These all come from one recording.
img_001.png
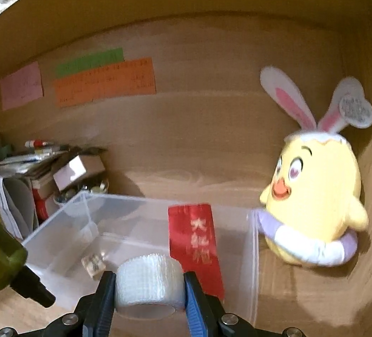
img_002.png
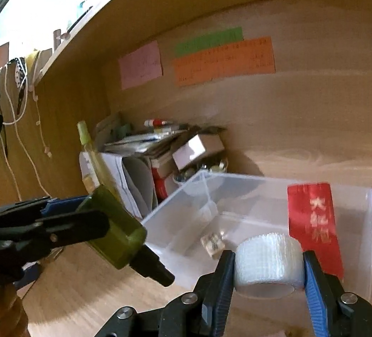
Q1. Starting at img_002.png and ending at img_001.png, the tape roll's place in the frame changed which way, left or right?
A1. left

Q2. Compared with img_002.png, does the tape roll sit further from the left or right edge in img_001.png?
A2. right

